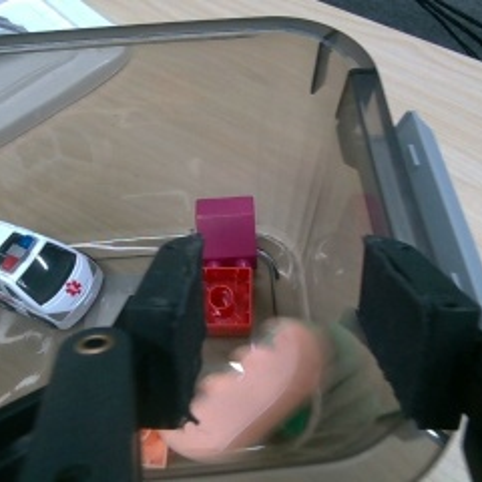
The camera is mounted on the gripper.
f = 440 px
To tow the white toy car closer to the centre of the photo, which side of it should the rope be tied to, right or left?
right
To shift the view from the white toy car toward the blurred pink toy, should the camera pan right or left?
right
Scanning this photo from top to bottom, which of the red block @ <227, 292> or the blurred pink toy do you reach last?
the blurred pink toy
